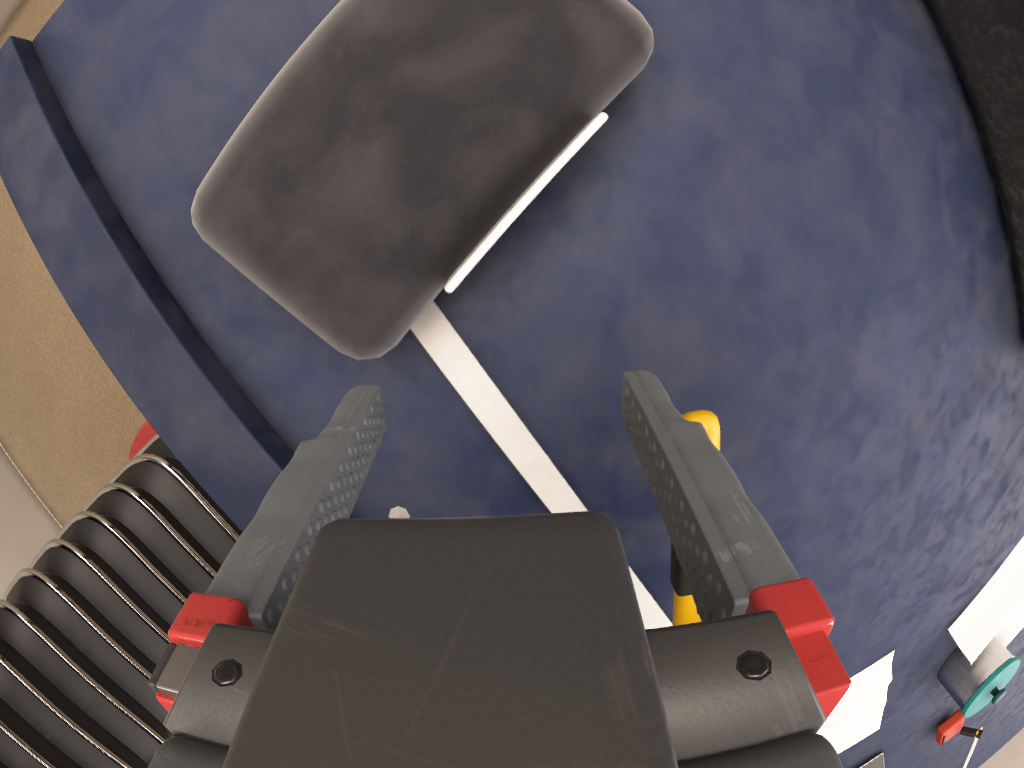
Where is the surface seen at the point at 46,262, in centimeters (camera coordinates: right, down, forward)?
(-29.7, -7.8, 22.1)

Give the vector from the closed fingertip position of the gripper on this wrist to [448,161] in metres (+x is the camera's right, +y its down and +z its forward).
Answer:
(-0.023, -0.098, 0.028)

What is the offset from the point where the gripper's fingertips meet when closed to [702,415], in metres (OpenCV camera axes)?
(0.058, 0.004, -0.029)

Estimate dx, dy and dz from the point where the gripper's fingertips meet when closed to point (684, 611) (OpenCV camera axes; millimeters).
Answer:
(65, 75, -8)

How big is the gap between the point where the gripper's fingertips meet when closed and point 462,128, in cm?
11.5

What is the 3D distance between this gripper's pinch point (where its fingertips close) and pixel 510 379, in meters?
0.124

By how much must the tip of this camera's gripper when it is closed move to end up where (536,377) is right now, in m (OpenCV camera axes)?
(0.018, -0.009, 0.125)

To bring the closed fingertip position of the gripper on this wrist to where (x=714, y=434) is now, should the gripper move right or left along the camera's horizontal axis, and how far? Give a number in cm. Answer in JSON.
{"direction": "right", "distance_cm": 6.2}

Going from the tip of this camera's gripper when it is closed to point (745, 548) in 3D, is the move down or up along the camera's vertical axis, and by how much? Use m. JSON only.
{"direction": "down", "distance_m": 0.025}

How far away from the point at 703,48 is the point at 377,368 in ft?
0.878

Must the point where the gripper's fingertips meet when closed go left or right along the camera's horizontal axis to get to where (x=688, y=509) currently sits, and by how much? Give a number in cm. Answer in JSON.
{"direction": "right", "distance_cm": 4.0}

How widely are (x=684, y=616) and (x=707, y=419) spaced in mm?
77

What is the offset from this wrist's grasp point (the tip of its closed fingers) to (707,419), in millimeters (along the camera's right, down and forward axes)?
(59, 5, -30)

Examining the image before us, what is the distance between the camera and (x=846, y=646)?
1.358 feet

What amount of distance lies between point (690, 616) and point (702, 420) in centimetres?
7.7

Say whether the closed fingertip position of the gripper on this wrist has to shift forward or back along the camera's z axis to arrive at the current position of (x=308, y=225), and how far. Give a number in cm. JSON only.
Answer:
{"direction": "forward", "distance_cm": 3.2}

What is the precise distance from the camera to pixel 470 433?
302 millimetres

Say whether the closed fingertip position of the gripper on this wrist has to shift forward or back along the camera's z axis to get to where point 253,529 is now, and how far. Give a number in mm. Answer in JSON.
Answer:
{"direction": "back", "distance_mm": 73}

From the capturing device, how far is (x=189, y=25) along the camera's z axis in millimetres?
207

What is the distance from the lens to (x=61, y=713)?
0.324 m
